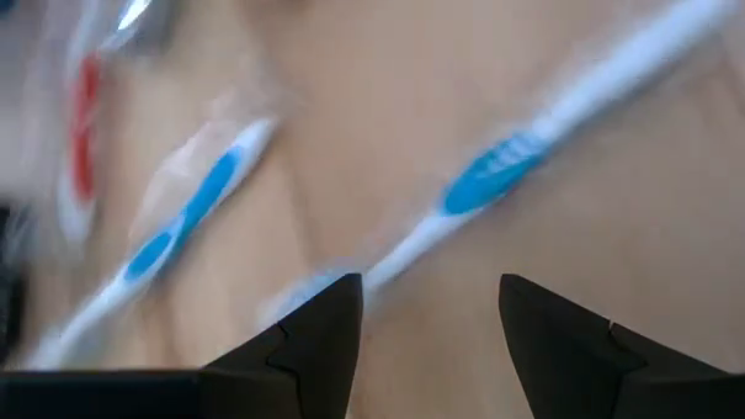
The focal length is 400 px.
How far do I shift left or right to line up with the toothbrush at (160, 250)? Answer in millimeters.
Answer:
Left: 108 millimeters.
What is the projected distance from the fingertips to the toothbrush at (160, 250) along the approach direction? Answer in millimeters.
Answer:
Roughly 52 millimeters.
